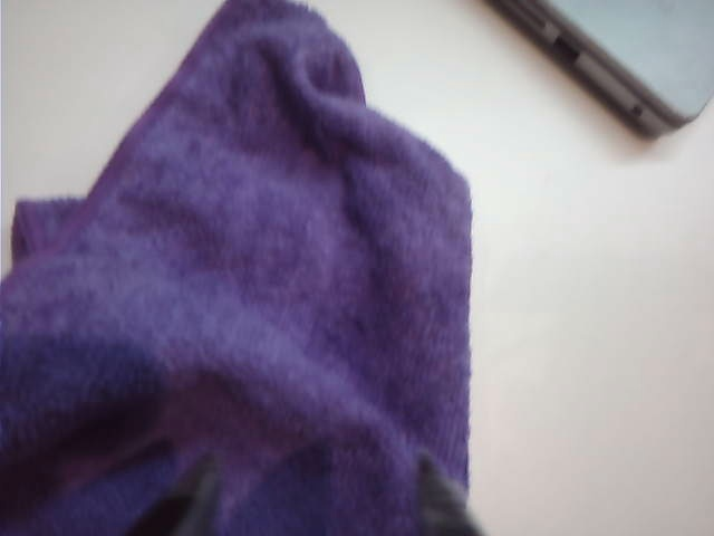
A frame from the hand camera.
### how far to the silver-grey laptop from gripper tips in each direction
Measure in cm. Positive means right and down and forward.
(13.8, -5.3, 19.4)

